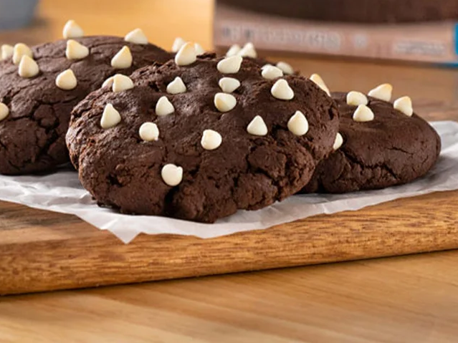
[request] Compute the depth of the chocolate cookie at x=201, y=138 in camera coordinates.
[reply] 52.5 cm.
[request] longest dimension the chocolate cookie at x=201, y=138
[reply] 7.7 cm.
